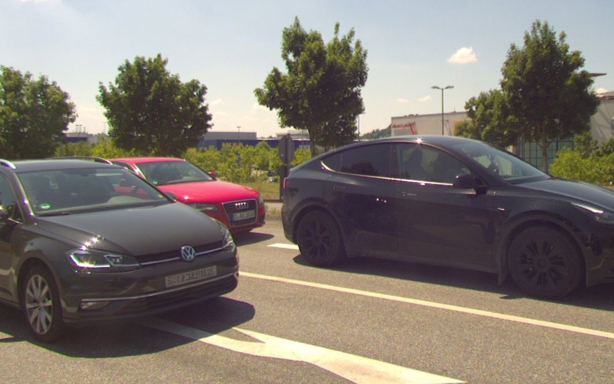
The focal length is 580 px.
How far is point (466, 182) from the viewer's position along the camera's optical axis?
7092 millimetres

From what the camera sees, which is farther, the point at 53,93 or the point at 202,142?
the point at 53,93

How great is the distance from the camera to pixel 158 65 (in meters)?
38.4

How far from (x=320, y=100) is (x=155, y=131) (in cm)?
1464

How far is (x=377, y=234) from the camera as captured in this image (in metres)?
6.72

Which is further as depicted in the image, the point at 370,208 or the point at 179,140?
the point at 179,140

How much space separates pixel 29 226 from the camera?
506 centimetres

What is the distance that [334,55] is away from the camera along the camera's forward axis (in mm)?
29392

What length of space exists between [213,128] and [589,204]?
117 ft

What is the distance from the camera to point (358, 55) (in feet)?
92.5

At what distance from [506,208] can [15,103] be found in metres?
43.2

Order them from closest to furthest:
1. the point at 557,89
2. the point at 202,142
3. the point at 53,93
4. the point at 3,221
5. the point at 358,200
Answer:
the point at 3,221
the point at 358,200
the point at 557,89
the point at 202,142
the point at 53,93

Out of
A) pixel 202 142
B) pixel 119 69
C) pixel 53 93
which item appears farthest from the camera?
pixel 53 93

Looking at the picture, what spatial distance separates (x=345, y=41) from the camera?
29039 millimetres

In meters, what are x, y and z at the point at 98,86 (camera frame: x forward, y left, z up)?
(38.09, 13.34, 6.64)

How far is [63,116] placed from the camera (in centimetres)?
4571

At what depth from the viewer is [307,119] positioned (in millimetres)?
29157

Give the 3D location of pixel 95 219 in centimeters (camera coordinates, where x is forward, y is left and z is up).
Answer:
(504, 176, -22)

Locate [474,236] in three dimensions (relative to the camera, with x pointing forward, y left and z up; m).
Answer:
(5.78, -1.71, -0.44)

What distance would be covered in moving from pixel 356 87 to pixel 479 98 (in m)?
12.4

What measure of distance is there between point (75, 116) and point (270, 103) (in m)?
21.0

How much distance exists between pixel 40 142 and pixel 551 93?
35236 mm
